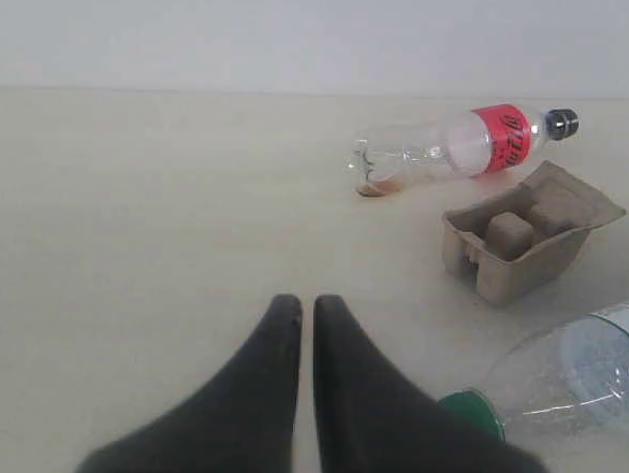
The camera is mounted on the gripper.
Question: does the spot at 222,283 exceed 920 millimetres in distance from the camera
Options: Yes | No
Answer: No

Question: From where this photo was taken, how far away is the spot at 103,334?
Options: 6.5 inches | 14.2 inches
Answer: 14.2 inches

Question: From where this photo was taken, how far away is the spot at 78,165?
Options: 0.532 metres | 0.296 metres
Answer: 0.532 metres

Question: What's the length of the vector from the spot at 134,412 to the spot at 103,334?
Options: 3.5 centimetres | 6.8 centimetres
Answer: 6.8 centimetres

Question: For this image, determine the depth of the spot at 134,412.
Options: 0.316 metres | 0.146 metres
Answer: 0.316 metres

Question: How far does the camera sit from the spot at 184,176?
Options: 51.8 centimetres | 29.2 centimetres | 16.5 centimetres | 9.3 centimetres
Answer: 51.8 centimetres

